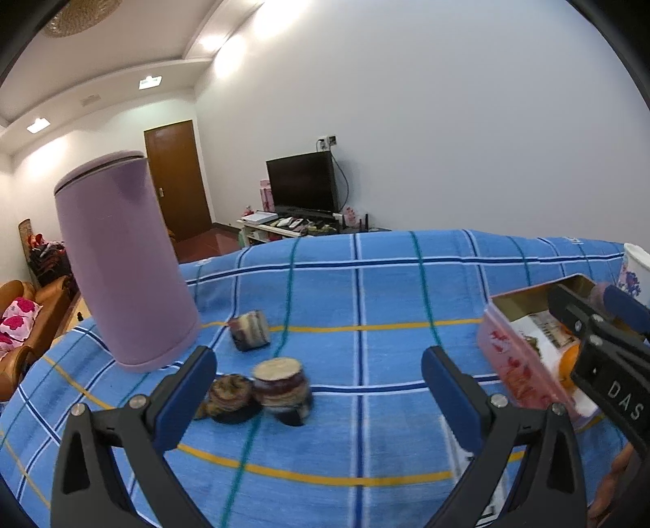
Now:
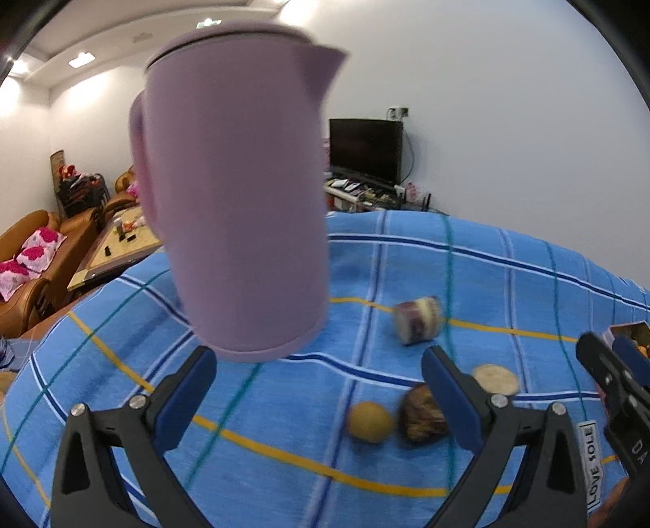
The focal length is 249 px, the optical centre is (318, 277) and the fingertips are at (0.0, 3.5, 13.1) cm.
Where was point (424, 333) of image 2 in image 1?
[247, 340]
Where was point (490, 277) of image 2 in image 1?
[335, 282]
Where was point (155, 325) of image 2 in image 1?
[93, 356]
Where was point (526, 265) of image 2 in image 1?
[377, 261]
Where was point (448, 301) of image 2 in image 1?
[288, 311]
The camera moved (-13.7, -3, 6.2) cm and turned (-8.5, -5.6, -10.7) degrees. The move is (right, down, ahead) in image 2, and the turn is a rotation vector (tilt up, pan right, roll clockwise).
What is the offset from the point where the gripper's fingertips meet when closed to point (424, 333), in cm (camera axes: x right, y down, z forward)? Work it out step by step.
In image 1: (247, 340)
Lens distortion: too large to triangulate
Estimated depth ≈ 18.1 cm
Right of the camera ≈ 8.5 cm
Down from the camera ≈ 4.4 cm
Offset = (right, down, depth) − fingertips = (8.5, 4.4, 18.1) − (0.0, 3.5, 13.1) = (8.5, 0.9, 5.0) cm
Between the fingers? no
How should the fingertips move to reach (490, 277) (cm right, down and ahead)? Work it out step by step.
In image 1: (335, 282)
Lens distortion: too large to triangulate
Estimated depth ≈ 22.1 cm
Right of the camera ≈ 18.5 cm
Down from the camera ≈ 0.0 cm
Offset = (right, down, depth) − fingertips = (18.5, 0.0, 22.1) − (0.0, 3.5, 13.1) = (18.5, -3.5, 9.0) cm
Between the fingers? no
